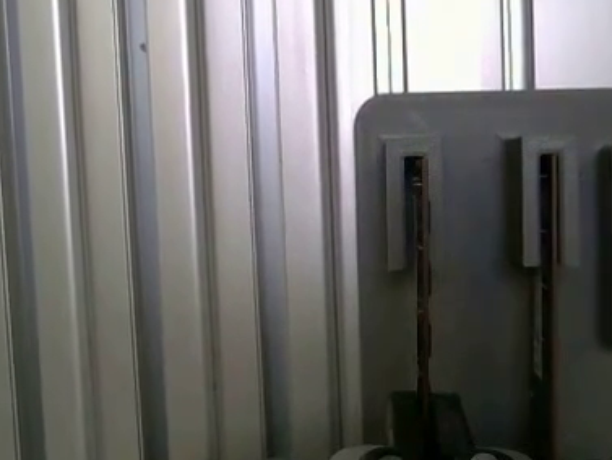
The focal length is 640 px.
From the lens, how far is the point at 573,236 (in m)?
0.17

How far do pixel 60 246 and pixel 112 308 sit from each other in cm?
2.5

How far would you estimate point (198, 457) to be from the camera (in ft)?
0.69

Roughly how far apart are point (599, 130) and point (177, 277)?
13.6 centimetres

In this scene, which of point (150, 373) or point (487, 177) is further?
point (150, 373)

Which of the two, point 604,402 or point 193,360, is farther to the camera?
point 193,360

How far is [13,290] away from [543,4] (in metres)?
0.19

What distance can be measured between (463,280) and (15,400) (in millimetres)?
146

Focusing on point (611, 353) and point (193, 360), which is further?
point (193, 360)

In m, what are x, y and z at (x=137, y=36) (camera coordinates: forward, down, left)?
(0.201, -0.059, 0.051)

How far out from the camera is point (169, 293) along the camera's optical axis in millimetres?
206

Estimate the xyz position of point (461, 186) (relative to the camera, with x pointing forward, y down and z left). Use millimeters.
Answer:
(185, -13, -46)

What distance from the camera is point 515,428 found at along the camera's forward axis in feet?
0.62

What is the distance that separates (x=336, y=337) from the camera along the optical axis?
0.20 m

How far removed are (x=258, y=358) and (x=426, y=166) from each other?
8.2cm

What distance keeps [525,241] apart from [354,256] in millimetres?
53

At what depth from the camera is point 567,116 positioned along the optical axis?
181 millimetres

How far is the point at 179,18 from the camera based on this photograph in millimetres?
199

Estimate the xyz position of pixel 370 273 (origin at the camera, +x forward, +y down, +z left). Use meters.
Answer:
(0.192, 0.013, -0.020)

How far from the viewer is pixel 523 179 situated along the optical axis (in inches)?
6.52

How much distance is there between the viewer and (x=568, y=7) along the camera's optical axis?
185 millimetres
